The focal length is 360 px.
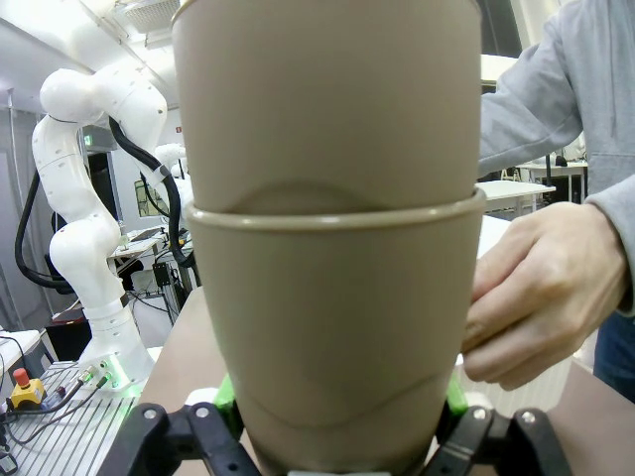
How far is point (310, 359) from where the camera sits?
0.236ft

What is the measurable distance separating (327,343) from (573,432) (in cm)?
32.1

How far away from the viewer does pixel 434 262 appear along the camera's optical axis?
7.0 cm

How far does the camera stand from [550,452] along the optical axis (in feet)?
0.22

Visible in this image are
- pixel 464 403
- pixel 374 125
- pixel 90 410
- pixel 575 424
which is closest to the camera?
pixel 374 125

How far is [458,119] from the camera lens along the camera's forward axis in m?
0.06

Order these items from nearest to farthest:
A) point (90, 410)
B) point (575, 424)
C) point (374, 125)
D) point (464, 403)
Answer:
point (374, 125) < point (464, 403) < point (575, 424) < point (90, 410)

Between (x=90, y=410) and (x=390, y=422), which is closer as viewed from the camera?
(x=390, y=422)

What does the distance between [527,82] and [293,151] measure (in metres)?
0.52

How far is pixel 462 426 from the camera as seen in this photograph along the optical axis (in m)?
0.09

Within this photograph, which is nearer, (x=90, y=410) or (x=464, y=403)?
(x=464, y=403)

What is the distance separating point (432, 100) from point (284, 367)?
2.39 inches

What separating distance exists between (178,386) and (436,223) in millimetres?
543

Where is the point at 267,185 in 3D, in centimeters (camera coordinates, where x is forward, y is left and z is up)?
(6.4, 0.8, 1.1)

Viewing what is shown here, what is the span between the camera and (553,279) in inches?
5.37

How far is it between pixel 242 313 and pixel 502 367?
0.469ft

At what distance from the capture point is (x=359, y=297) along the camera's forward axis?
66 mm

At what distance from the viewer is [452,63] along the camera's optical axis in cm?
5.9

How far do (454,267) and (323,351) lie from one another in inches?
1.37

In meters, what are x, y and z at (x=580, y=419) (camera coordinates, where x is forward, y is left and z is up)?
(0.241, -0.251, -0.160)

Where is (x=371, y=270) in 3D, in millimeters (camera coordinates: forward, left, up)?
(64, -11, -4)

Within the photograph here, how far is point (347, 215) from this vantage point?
2.45 inches

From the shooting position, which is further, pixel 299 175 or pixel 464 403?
pixel 464 403
